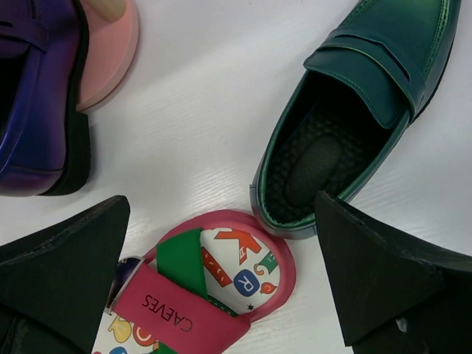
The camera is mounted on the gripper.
Prompt: Viewing this image upside down (turned, not mirrored), which side of the glossy purple loafer near (29, 145) is the glossy green loafer near (371, 79) on, right or left?
Response: Left

Prompt: To drag the glossy green loafer near (371, 79) away from the glossy purple loafer near (29, 145), should I pull it rightward in the picture?
Response: Yes

Prompt: If your eyes travel down the frame, which of the glossy green loafer near (371, 79) or the glossy purple loafer near (29, 145) is the final one they meet?
Response: The glossy purple loafer

